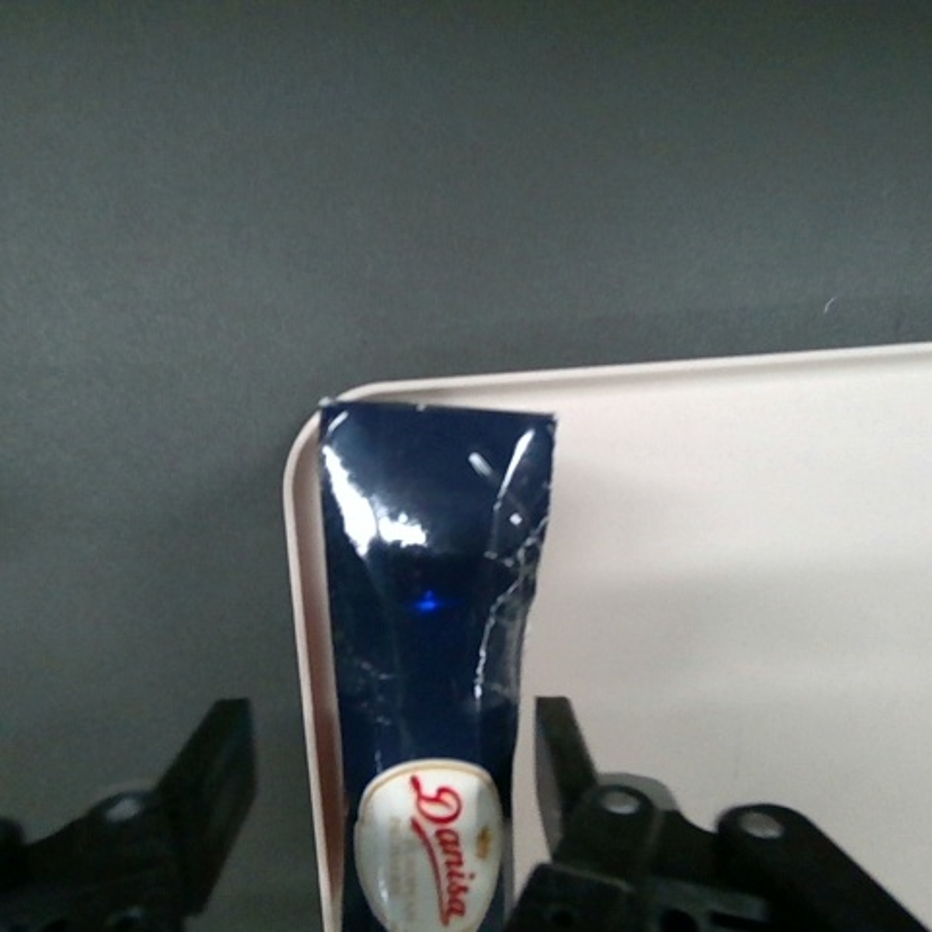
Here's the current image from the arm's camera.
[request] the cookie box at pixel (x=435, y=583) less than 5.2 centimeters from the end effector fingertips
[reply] yes
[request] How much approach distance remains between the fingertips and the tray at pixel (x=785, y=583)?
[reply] 11.8 centimeters
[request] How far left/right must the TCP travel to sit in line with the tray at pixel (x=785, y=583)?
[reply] right by 14.2 centimeters
